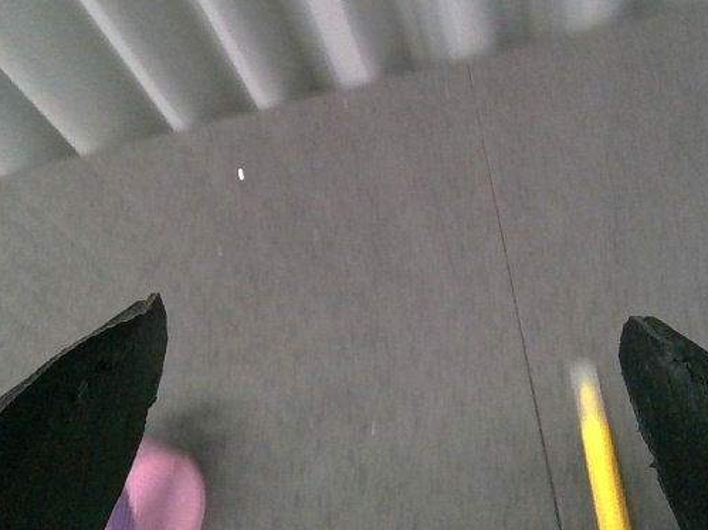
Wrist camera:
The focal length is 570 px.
am i left of the yellow pen at <606, 465>
(Y/N)
Y
Tell me how much farther the gripper must advance to line up with the yellow pen at <606, 465>. Use cm. Number only.
11.4
